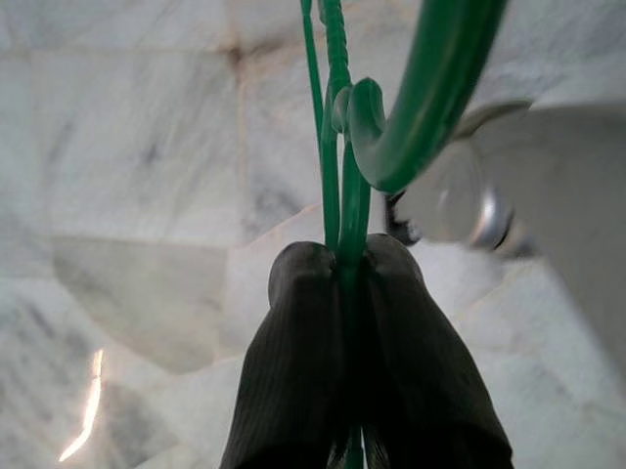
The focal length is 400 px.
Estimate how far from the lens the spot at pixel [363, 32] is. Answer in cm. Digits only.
59.9
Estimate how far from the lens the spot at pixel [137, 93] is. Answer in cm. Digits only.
66.2
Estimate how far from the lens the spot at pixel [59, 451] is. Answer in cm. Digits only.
86.1
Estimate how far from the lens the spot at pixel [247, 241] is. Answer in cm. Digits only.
69.3
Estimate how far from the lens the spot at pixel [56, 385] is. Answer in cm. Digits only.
83.2
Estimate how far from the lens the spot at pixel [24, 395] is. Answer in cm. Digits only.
84.8
